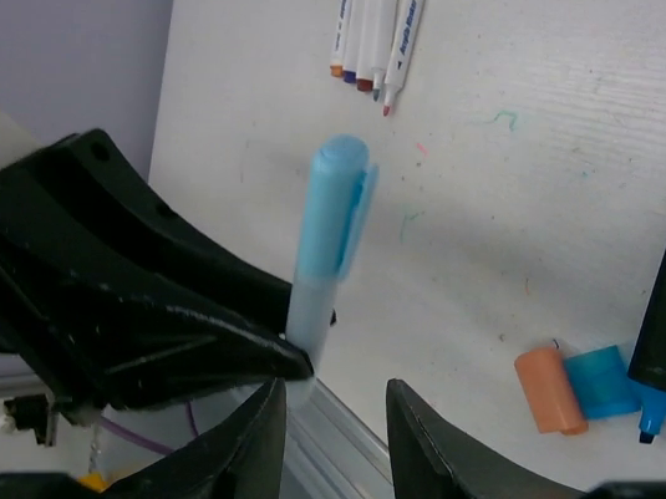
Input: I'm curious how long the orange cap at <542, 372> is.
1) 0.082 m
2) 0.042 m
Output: 2) 0.042 m
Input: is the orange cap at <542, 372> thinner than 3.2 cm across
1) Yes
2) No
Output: 1) Yes
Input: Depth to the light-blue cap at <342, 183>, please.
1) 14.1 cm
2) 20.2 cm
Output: 1) 14.1 cm
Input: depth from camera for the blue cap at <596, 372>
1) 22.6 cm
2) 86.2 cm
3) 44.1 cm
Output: 1) 22.6 cm
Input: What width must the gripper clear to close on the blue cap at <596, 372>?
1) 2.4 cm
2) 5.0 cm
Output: 1) 2.4 cm
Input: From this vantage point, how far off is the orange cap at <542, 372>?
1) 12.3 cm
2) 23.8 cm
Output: 2) 23.8 cm
